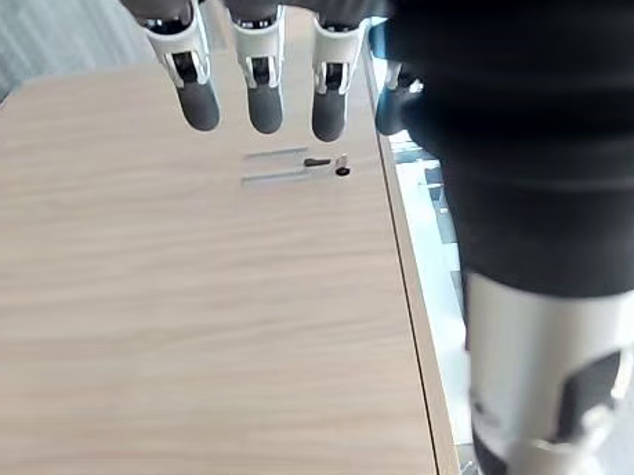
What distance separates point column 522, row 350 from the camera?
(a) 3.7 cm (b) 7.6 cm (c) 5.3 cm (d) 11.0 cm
(b)
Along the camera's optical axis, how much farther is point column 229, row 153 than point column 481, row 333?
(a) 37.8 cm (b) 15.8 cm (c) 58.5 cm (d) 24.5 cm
(c)
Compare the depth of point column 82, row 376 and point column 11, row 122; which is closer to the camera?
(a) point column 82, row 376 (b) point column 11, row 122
(a)
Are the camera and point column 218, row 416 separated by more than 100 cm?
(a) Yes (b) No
(b)
